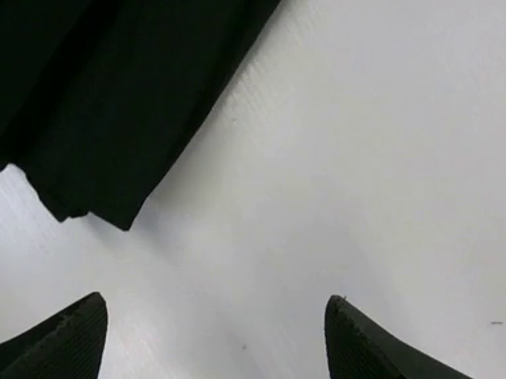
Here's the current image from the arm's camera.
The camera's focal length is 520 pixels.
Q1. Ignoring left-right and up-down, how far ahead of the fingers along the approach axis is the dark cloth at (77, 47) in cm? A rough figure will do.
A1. 17

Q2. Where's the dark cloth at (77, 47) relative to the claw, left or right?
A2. left

